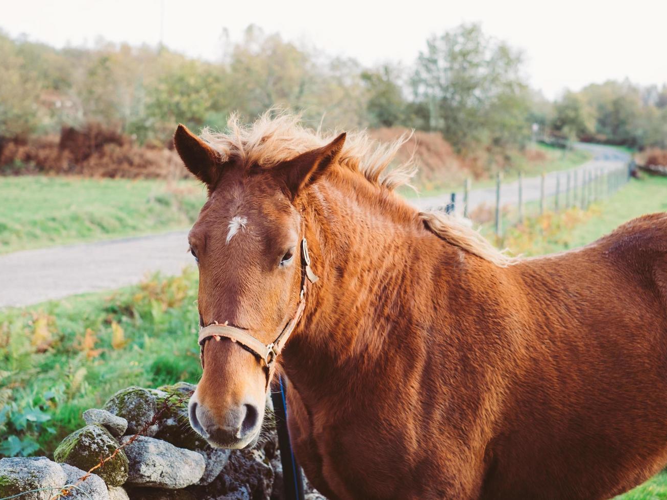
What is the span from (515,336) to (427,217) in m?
0.77

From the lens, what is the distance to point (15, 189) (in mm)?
20508

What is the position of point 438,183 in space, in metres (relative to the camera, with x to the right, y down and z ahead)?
(5.86, -3.71, 28.66)

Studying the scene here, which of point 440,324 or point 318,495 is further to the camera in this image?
point 318,495

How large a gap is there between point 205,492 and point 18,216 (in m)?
14.0

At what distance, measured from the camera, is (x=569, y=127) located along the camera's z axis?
245 ft

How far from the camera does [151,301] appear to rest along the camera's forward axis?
25.4ft

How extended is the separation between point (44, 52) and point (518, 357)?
53.1m

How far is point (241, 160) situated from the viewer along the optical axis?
7.47 feet

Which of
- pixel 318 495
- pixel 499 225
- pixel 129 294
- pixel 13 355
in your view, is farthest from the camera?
pixel 499 225

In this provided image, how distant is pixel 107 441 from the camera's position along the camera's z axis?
272 centimetres

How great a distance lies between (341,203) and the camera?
246 cm

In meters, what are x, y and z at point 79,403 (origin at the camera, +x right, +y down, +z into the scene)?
(-2.19, 1.32, 4.39)

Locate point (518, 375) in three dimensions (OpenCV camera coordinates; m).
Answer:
(0.92, 0.62, 2.54)

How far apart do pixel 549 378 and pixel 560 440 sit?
0.31 metres

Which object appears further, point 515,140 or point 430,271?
point 515,140

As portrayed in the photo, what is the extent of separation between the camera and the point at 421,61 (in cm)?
4301

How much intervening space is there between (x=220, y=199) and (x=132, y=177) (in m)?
25.5

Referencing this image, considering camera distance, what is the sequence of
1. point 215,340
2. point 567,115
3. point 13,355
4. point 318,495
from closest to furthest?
1. point 215,340
2. point 318,495
3. point 13,355
4. point 567,115

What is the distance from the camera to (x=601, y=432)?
8.44 ft

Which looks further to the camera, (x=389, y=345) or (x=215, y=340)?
(x=389, y=345)

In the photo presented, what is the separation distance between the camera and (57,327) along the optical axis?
698 cm

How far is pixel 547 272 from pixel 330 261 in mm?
1360
